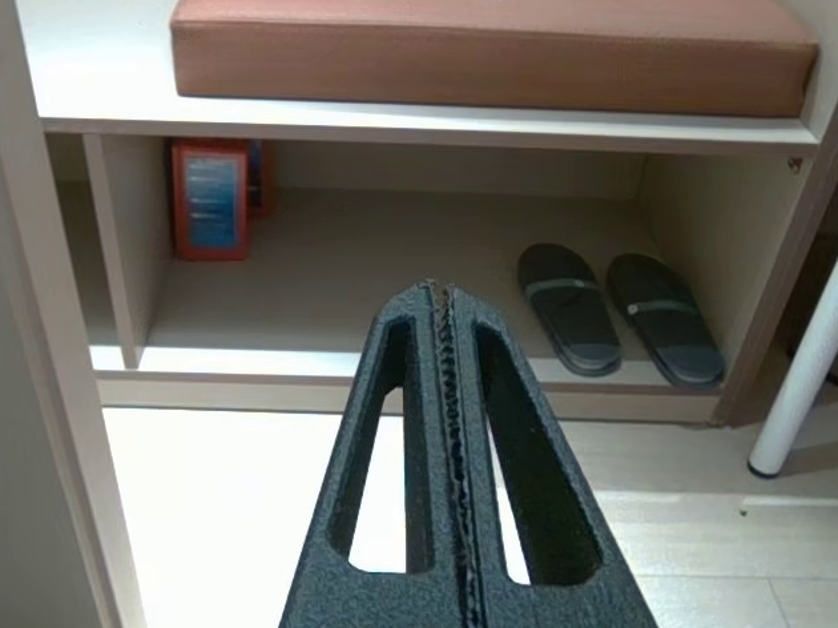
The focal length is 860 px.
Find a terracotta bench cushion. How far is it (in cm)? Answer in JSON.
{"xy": [334, 9], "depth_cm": 89.7}
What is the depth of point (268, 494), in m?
1.037
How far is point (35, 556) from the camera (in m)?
0.743
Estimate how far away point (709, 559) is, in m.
0.969
